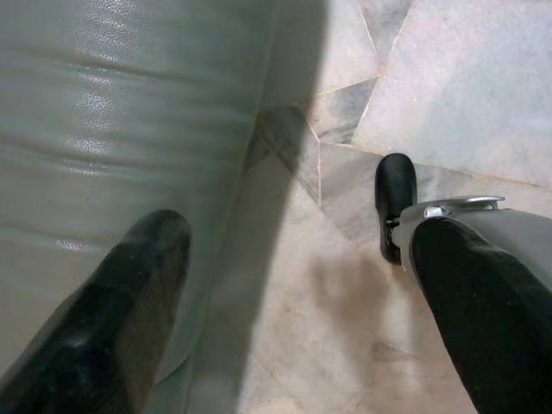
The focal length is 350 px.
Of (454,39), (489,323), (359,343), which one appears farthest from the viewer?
(359,343)

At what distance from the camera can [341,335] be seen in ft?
2.246

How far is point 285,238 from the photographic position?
68.3cm

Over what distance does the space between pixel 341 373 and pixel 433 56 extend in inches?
24.06

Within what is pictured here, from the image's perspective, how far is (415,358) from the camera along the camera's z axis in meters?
0.663

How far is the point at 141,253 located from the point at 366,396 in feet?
2.431

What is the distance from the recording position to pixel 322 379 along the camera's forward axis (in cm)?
70.2

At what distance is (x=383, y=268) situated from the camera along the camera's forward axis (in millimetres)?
654

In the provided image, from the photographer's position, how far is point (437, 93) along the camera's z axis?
0.604 meters

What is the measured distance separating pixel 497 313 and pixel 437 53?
2.107ft

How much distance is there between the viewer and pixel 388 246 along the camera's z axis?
0.620m

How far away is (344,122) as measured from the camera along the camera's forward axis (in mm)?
636

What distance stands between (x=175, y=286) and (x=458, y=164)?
63.5cm

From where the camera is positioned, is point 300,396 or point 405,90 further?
point 300,396

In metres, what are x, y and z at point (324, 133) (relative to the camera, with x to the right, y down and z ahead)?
(0.083, -0.134, 0.645)

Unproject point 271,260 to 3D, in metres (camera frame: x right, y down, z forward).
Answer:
(-0.016, 0.108, 0.694)

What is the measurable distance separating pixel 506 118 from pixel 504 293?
64.9cm

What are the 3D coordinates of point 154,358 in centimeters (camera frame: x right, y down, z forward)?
(-2.6, 3.2, 7.3)

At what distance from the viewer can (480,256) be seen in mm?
76

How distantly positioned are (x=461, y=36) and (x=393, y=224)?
0.336 m

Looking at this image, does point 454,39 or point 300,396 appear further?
point 300,396

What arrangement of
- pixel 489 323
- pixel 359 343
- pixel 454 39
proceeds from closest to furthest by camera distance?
pixel 489 323, pixel 454 39, pixel 359 343
